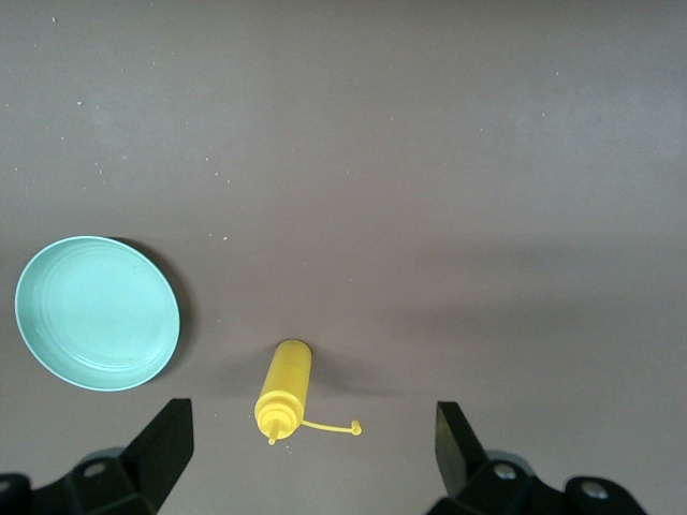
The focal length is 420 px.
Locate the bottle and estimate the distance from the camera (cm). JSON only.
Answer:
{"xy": [286, 386], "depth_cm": 40.1}

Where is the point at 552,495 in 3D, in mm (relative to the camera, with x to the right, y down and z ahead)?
(51, 59, 102)

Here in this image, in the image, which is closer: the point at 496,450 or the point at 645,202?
the point at 645,202

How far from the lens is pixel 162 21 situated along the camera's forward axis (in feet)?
1.496

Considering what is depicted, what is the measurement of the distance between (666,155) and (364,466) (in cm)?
54.7

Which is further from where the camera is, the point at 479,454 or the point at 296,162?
the point at 296,162

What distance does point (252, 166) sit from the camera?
0.488m

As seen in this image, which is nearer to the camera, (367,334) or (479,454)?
(479,454)

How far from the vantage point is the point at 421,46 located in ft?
1.513

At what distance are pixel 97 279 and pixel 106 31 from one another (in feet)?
0.943

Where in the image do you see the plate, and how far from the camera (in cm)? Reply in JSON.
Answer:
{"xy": [97, 311], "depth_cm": 52.2}

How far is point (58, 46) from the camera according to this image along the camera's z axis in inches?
18.19

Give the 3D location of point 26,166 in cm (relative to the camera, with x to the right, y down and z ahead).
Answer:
(-38.1, -11.0, 49.0)

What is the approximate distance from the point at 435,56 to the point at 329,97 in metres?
0.127

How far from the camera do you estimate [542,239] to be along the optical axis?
0.505 m

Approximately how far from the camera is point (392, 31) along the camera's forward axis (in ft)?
1.502

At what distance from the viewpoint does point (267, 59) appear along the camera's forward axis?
0.463 metres

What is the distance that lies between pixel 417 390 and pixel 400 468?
0.122 metres

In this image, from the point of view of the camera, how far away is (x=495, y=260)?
0.509 metres
